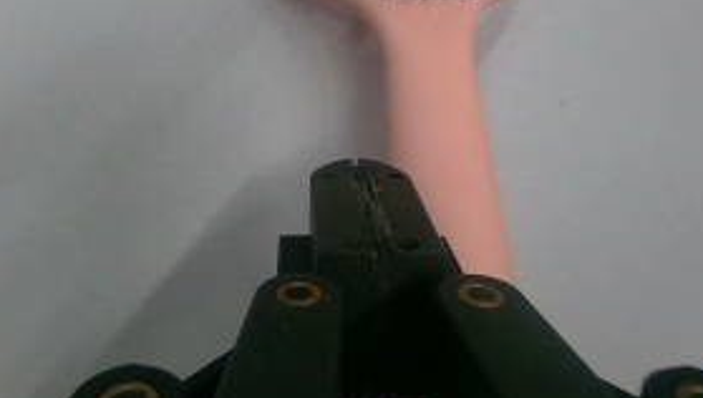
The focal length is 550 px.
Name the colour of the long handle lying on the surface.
The handle is a salmon pink.

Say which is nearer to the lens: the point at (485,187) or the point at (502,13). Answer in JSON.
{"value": "point at (485,187)"}

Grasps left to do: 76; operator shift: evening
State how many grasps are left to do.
There are 76 grasps left to do.

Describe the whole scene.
A robot gripper with its jaws closed reaches in from the bottom of the view, above a plain, pale surface. A smooth object with a long handle lies beneath it and widens at the top, where it runs out of view. Soft shadows fall across the surface.

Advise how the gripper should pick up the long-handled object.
Open the jaws, line them up on either side of the handle, and close them gently across its narrow width.

